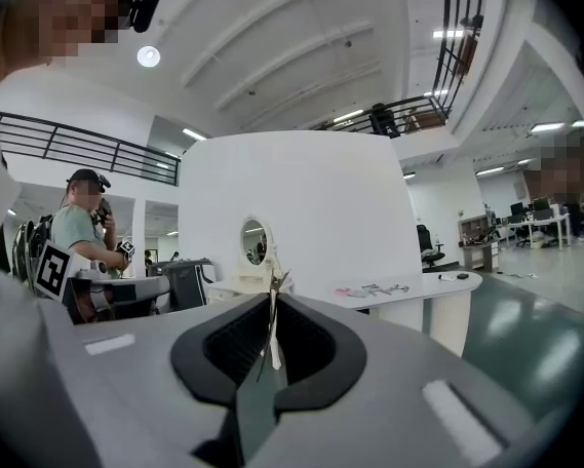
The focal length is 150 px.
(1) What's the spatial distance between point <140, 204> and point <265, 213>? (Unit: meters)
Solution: About 2.81 m
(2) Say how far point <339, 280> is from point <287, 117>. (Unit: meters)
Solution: About 6.14 m
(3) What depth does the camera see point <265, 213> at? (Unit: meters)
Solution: About 1.84 m
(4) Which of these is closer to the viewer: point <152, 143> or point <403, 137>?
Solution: Point <403, 137>
